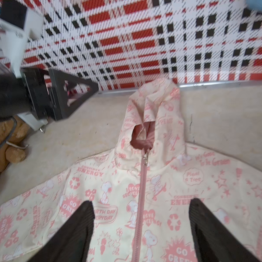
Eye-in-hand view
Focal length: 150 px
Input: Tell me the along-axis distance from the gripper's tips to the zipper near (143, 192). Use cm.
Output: around 18.8 centimetres
